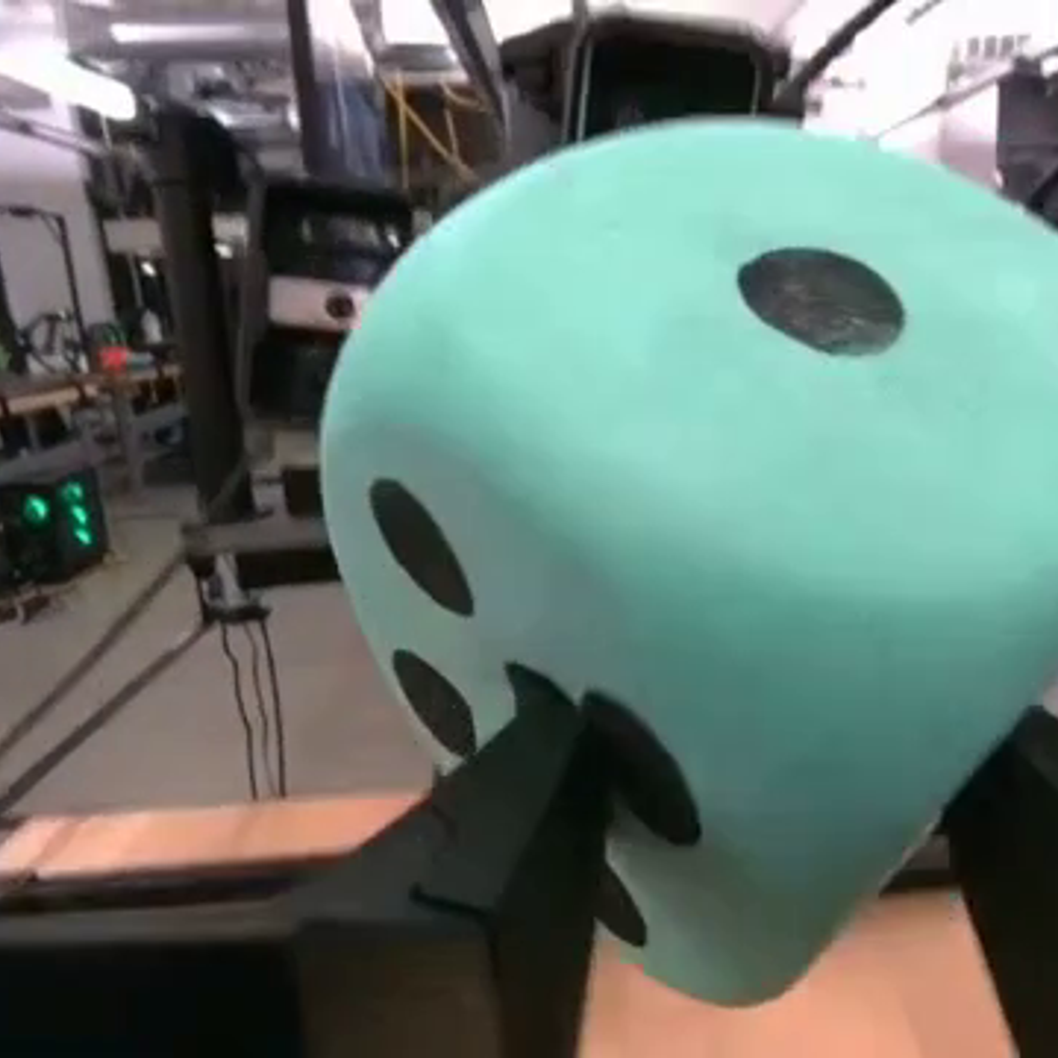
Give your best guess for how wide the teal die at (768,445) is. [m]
The physical width of the teal die at (768,445) comes out to 0.071 m.
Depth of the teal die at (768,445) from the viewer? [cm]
Along the camera's viewing axis, the teal die at (768,445) is 7.9 cm out.
